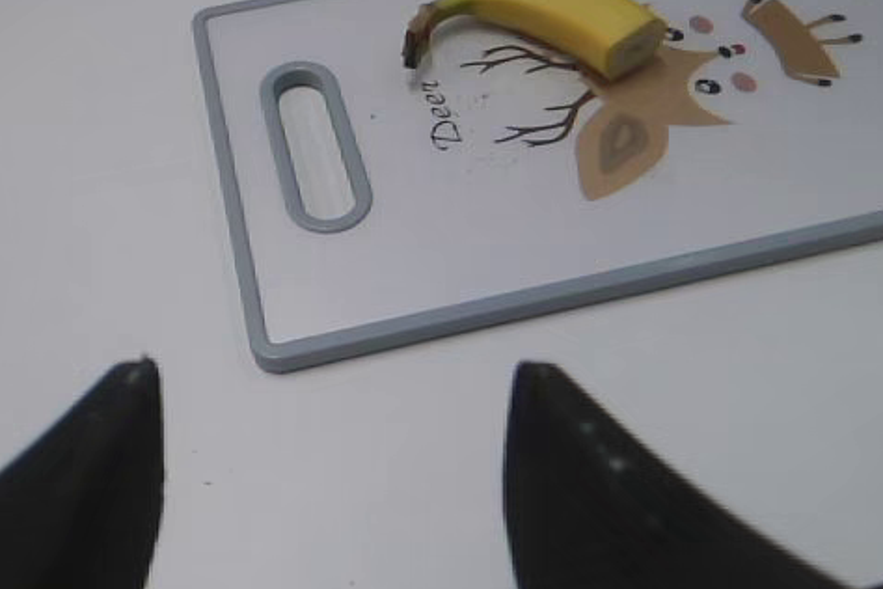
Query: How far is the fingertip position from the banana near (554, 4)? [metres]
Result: The separation between the fingertips and the banana near (554, 4) measures 0.371 m.
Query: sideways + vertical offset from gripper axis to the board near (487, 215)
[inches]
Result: To center the board near (487, 215) on the tool axis, the gripper moves 2.9 in right and 3.3 in down.
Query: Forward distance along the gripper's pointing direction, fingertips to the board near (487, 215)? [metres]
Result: The gripper's remaining advance to be level with the board near (487, 215) is 0.277 m.
